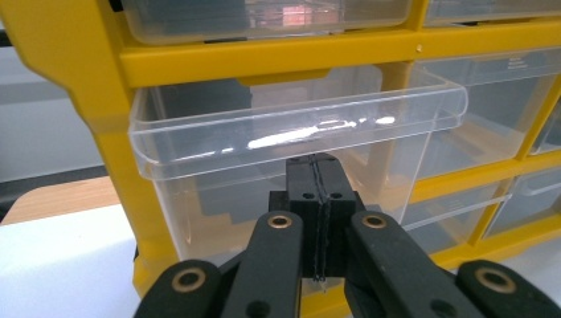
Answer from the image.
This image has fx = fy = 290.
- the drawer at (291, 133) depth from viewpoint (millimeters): 85
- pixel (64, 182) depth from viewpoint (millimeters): 1297
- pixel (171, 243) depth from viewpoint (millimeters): 132
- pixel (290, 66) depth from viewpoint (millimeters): 112
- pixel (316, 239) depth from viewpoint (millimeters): 85
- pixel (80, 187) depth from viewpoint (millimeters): 399
